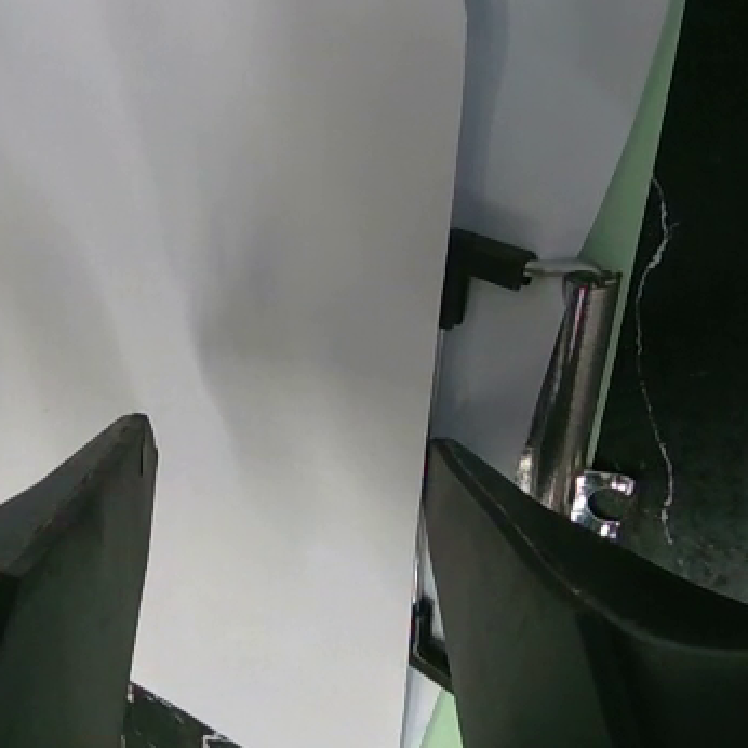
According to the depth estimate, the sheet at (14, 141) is 175 millimeters from the camera.
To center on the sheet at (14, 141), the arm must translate left.
